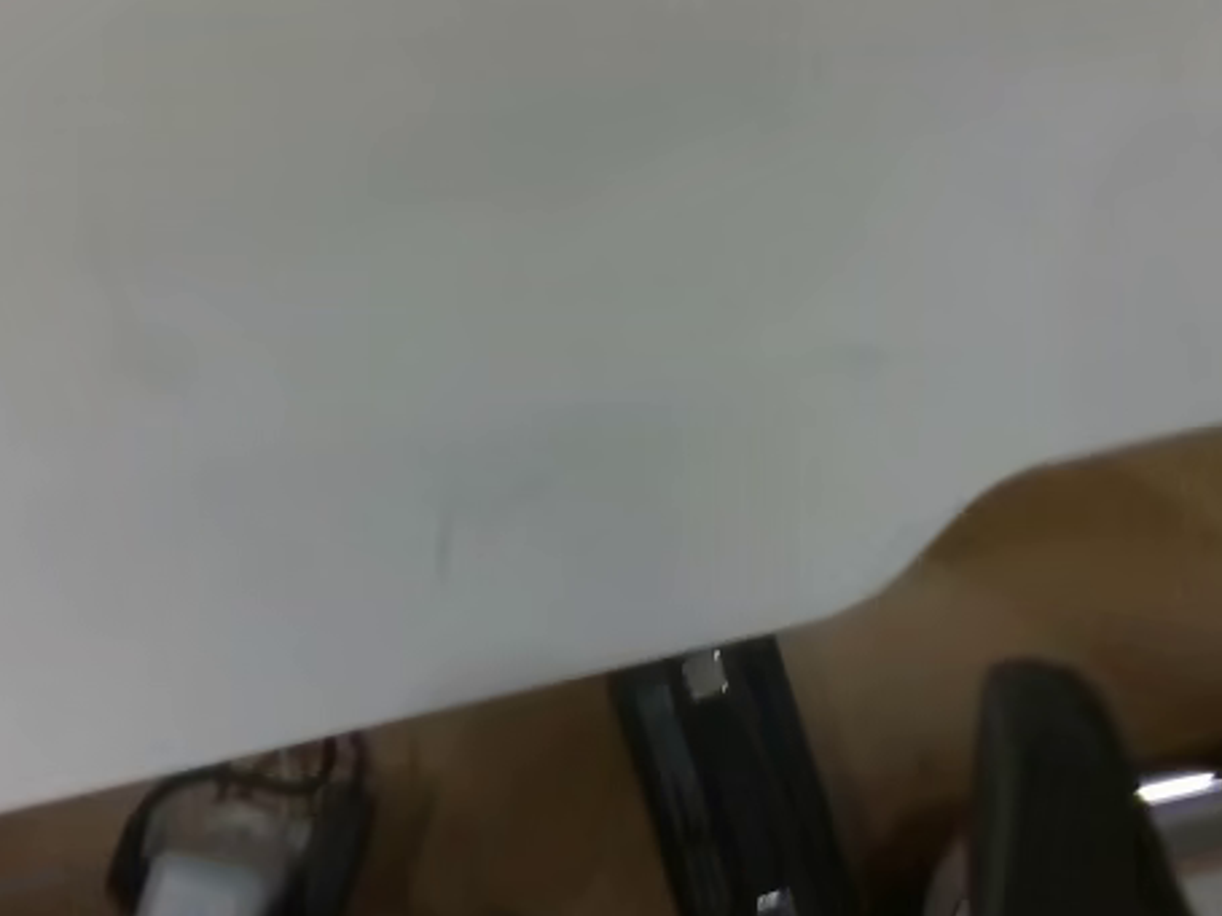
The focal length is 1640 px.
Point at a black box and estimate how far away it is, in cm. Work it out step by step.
Location: (731, 801)
Endpoints: (659, 838), (823, 787)
Apparent span = √((823 − 659)² + (838 − 787)²) = 172 px
True span ≈ 12.9 cm
Distance from the camera = focal length × true span / apparent span = 1640 × 12.9 / 172 = 123.0 cm
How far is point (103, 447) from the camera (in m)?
0.40
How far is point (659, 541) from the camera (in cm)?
40.1
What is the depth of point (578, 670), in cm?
39.8
